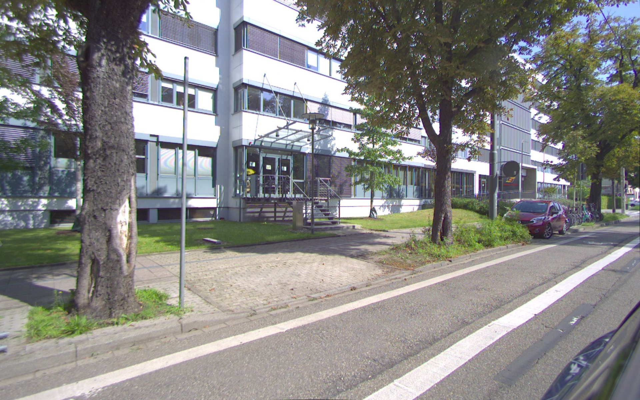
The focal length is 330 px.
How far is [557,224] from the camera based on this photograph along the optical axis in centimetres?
1380

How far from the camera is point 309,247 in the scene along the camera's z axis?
31.4 ft

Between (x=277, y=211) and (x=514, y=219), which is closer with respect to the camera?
(x=514, y=219)

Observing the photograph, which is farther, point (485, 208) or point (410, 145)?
point (410, 145)

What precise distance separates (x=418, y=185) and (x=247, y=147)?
50.1 feet

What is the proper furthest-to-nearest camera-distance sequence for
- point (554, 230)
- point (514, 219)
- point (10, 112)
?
point (554, 230) > point (514, 219) > point (10, 112)

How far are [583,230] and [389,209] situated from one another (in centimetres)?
1148

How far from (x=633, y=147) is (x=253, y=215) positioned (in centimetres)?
3008

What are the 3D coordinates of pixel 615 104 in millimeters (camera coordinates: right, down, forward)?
(18015, -5327, 19879)

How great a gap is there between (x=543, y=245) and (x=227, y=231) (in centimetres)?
1066

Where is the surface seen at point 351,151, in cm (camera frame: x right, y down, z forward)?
(201, -243, 1875)

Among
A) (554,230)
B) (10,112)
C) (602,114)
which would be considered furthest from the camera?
(602,114)

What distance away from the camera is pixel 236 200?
57.1ft

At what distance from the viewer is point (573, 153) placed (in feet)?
65.6

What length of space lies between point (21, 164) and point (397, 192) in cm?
2225

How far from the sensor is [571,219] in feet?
54.8

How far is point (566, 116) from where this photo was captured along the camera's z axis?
2432cm

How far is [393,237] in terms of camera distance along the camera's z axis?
11890 mm

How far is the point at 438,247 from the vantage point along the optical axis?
9106 mm

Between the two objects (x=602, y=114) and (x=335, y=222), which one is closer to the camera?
(x=335, y=222)

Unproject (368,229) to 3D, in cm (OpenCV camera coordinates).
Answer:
(227, 140, 1428)

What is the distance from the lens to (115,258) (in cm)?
765

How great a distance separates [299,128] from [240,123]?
364cm
